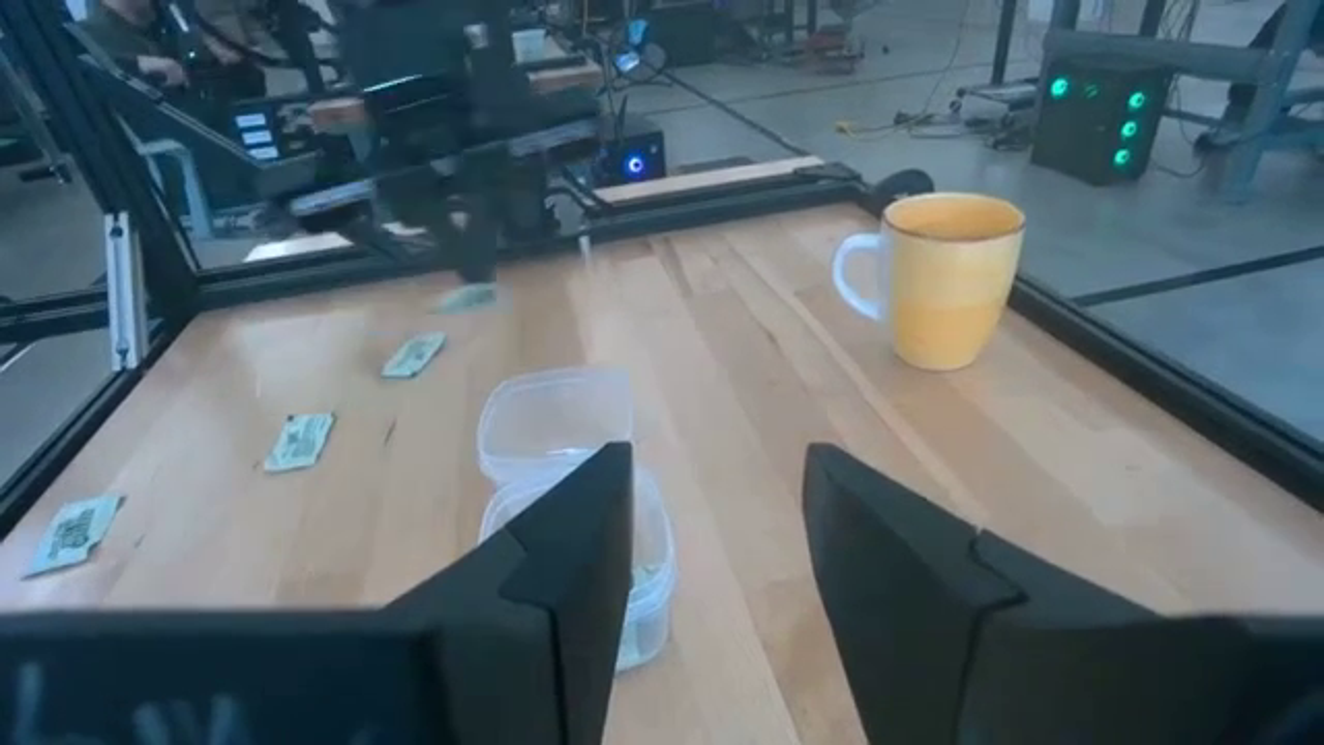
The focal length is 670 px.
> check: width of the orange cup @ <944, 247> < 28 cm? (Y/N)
Y.
